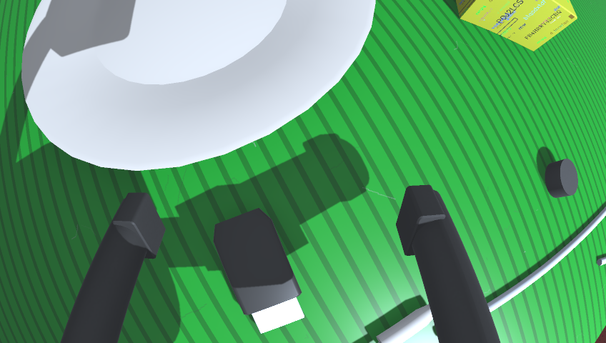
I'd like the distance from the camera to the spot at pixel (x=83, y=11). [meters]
0.121 meters

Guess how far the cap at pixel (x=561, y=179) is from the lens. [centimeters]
12.4 centimeters

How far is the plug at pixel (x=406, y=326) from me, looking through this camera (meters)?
0.107 meters

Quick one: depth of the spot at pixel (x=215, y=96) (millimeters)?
115 millimeters

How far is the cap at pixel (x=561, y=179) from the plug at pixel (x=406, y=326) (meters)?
0.125 meters

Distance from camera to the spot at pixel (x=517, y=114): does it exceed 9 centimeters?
yep

